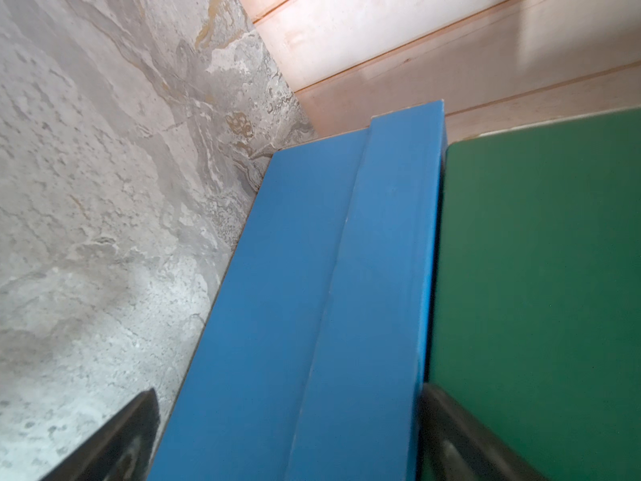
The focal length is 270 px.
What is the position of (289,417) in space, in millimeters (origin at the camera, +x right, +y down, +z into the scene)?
(-13, 67, 107)

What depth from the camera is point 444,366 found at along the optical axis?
0.099m

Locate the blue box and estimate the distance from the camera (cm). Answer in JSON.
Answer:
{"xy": [326, 271], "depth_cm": 13.6}

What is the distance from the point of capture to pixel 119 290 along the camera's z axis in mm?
114

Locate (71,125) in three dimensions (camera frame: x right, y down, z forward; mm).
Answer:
(-102, -44, 100)

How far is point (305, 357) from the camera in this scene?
0.117 m

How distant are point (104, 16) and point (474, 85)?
250 mm

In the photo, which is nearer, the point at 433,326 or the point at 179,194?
the point at 433,326

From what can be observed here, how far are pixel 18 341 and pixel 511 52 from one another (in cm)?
31.5

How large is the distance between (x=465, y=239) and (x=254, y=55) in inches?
7.15

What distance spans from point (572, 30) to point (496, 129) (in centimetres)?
7.8

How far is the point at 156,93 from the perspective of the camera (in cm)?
13.1

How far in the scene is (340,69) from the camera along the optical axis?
0.232 meters

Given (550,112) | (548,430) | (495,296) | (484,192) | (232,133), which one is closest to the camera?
(548,430)

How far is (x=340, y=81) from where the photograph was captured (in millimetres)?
241

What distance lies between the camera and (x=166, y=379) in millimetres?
134

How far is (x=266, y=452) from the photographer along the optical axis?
0.341ft

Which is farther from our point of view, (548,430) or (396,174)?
(396,174)
